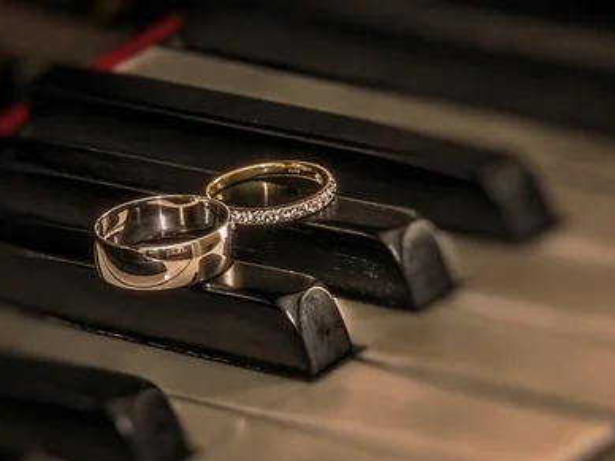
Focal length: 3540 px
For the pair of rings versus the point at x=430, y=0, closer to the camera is the pair of rings.
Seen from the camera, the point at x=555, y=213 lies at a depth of 57.6 cm.
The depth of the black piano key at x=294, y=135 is 55.8 cm.
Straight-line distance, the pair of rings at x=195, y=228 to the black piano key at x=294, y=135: 5.2 cm.
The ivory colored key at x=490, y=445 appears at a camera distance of 50.7 cm.
